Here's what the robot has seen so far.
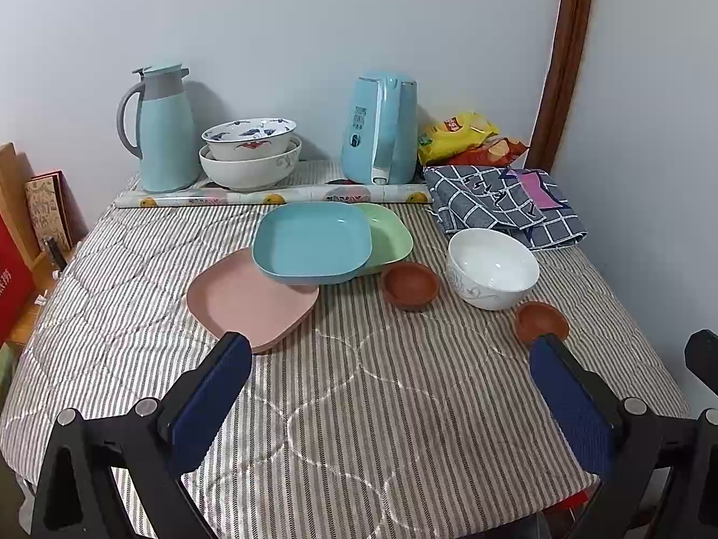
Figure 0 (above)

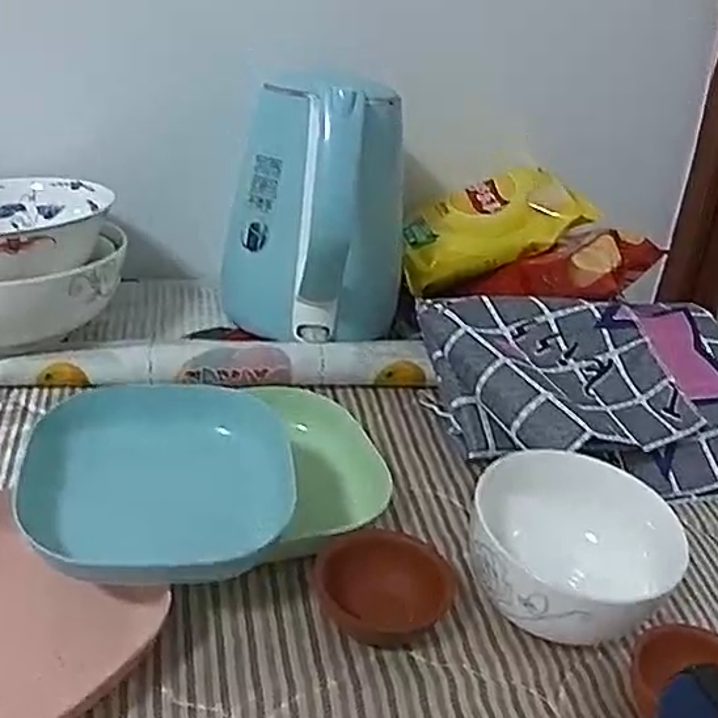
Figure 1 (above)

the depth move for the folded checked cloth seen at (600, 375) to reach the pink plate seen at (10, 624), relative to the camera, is closer
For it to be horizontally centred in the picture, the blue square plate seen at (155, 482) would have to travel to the right.
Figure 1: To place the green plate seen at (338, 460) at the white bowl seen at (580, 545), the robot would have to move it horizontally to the right in the image.
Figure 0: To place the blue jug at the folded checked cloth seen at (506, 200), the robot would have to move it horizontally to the right in the image.
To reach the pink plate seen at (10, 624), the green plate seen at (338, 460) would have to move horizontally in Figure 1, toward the left.
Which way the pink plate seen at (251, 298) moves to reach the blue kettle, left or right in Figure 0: right.
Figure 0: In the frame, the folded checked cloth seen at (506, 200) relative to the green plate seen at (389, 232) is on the right.
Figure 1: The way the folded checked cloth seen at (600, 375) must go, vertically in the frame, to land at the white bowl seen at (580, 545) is down.
